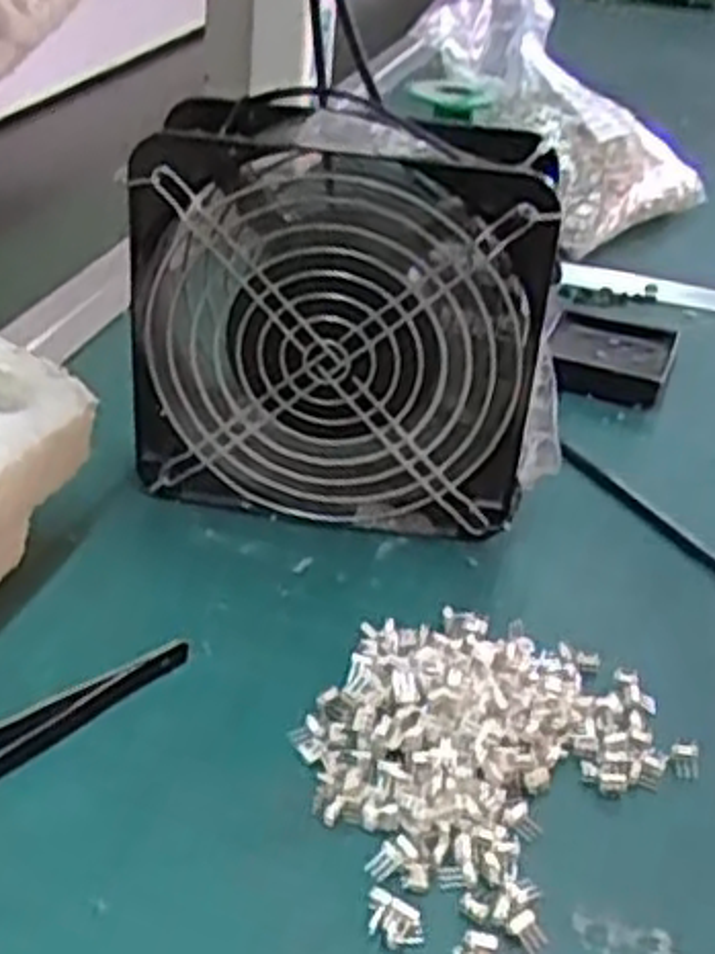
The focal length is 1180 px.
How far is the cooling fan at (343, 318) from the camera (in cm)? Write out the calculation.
Opposite edges: (343, 112), (343, 524)
Real size ~ 16.0 cm
Apparent size = 524 - 112 = 412 px
Depth = focal length * real size / apparent size = 1180 * 16.0 / 412 = 45.8 cm
